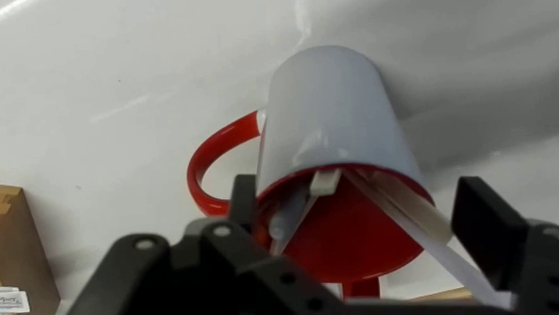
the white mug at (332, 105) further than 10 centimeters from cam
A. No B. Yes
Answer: B
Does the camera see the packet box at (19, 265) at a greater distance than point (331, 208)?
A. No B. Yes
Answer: B
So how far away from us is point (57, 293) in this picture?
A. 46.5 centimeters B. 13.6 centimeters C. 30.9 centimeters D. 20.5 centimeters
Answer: A
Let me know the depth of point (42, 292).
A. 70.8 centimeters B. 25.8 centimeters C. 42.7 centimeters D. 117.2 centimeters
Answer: C
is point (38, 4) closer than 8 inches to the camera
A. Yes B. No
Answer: B
